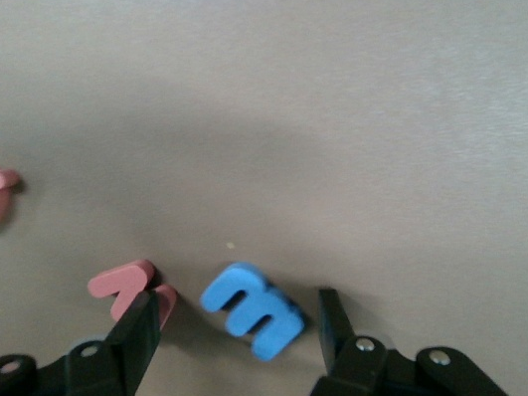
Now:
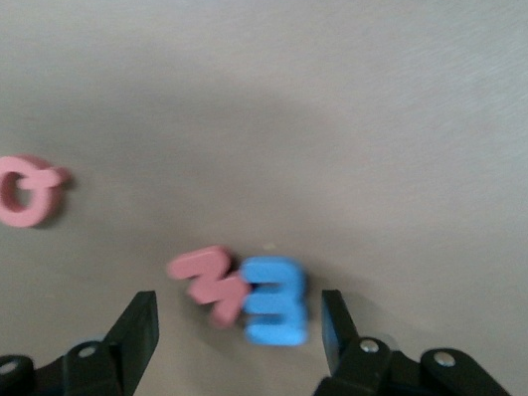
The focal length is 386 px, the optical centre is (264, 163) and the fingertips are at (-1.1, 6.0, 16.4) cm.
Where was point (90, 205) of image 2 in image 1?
[42, 211]
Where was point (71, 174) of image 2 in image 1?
[19, 177]
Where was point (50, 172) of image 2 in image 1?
out of view
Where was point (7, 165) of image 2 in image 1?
out of view
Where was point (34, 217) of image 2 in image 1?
out of view
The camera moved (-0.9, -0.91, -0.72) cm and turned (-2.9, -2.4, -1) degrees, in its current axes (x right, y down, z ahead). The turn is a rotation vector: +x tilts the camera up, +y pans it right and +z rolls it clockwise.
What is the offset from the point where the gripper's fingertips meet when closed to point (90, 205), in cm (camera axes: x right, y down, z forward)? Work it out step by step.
Same point in image 1: (42, 211)
Lens distortion: small
Corrected for the turn = (42, 211) rotated by (2.9, 2.4, 1) degrees = (63, 187)
Shift in x = 63 - 90 = -27 px
Pixels from centre = 63 - 264 = -201 px
Depth = (focal length * move right - pixels from centre * move ahead) / shift = (386 * (-0.9) - (-201) * (-0.72)) / (-27) = (-347.4 - 144.72) / (-27) = -492.12 / (-27) = 18.2 cm
Right of the camera = (x - centre x) * depth / focal length = (90 - 264) * 18.2 / 386 = -8.2 cm
Down from the camera = (y - centre y) * depth / focal length = (205 - 163) * 18.2 / 386 = 2.0 cm
Offset = (right, down, depth) - fingertips = (-8.2, 2.0, 18.2) - (-1.1, 6.0, 16.4) = (-7.1, -4.0, 1.8) cm
Would the fingertips close on that exact spot? no
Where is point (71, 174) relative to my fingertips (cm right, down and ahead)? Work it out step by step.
Same point in image 1: (19, 177)
Lens distortion: small
Corrected for the turn = (19, 177) rotated by (2.9, 2.4, 1) degrees = (41, 153)
Shift in x = 41 - 71 = -30 px
Pixels from centre = 41 - 264 = -223 px
Depth = (focal length * move right - pixels from centre * move ahead) / shift = (386 * (-0.9) - (-223) * (-0.72)) / (-30) = (-347.4 - 160.56) / (-30) = -507.96 / (-30) = 16.9 cm
Right of the camera = (x - centre x) * depth / focal length = (71 - 264) * 16.9 / 386 = -8.4 cm
Down from the camera = (y - centre y) * depth / focal length = (174 - 163) * 16.9 / 386 = 0.5 cm
Offset = (right, down, depth) - fingertips = (-8.4, 0.5, 16.9) - (-1.1, 6.0, 16.4) = (-7.3, -5.5, 0.5) cm
Would the fingertips close on that exact spot? no
